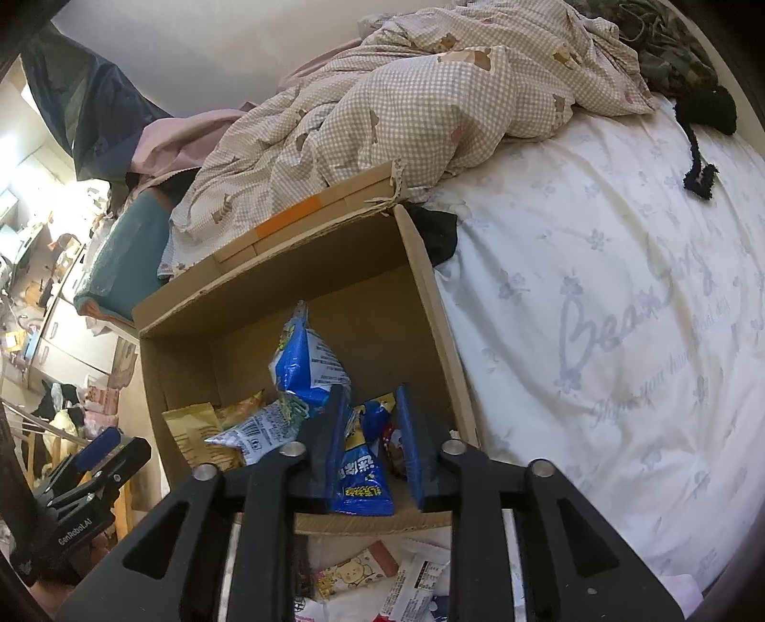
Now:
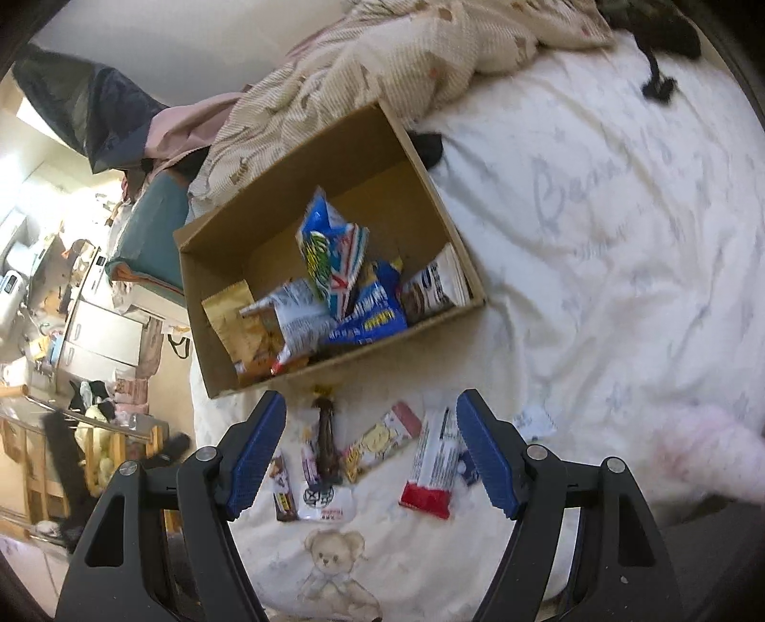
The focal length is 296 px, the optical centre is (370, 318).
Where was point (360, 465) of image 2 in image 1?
[333, 589]
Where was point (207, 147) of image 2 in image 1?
[195, 170]
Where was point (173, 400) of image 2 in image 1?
[143, 419]
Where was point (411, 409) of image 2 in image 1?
[388, 549]
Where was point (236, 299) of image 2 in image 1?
[200, 418]
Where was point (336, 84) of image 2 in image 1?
[338, 128]
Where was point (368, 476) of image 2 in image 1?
[341, 598]
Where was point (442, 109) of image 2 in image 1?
[459, 177]
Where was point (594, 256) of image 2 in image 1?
[610, 419]
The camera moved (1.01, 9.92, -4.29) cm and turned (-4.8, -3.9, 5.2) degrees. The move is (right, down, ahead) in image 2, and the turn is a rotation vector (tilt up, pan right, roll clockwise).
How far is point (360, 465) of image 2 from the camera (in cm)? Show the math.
Match in image 1: (333, 589)
Lens distortion: too large to triangulate
Depth by eye ~ 24.7 cm
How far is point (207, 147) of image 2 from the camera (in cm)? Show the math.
Match in image 1: (195, 170)
Lens distortion: too large to triangulate
Depth by eye ~ 75.2 cm
